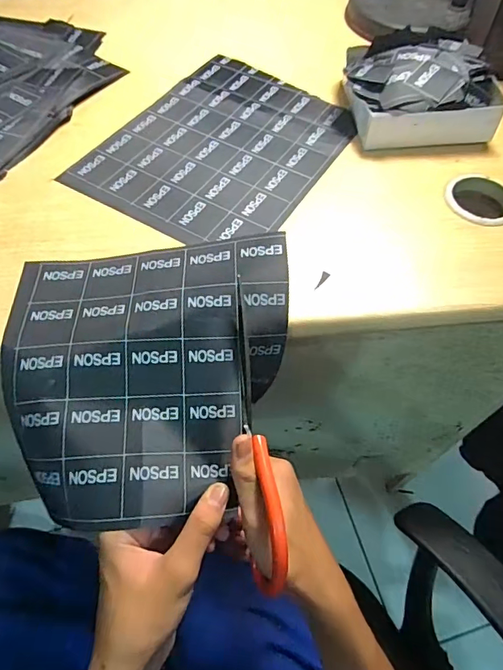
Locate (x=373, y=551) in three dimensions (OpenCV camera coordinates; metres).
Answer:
(0.254, 0.452, 0.942)

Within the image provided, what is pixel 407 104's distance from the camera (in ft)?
1.415

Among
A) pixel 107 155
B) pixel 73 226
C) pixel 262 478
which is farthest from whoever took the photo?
pixel 107 155

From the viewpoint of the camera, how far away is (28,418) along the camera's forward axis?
1.036 feet

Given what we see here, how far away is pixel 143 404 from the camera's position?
12.59 inches

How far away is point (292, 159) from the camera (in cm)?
44.8

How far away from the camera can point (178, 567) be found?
0.280 metres

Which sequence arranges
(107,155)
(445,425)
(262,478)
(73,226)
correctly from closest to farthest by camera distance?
(262,478) < (73,226) < (107,155) < (445,425)

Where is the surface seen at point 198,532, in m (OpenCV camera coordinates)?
(-0.034, 0.126, 0.290)

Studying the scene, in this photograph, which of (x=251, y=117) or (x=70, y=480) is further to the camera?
(x=251, y=117)

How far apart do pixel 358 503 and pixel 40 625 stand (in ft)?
2.229

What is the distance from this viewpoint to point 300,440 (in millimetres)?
681

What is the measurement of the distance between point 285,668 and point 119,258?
0.386 m

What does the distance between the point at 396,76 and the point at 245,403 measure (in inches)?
13.89

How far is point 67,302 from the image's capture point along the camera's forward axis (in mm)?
348

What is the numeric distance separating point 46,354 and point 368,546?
33.46 inches

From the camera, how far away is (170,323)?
0.329 metres

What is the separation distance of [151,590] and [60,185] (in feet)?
1.144

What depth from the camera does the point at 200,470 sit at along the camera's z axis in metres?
0.311

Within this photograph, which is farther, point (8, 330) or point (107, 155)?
point (107, 155)

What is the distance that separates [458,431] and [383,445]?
112 millimetres

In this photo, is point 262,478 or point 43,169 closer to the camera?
point 262,478

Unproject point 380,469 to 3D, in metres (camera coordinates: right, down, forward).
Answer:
(0.287, 0.300, 1.009)
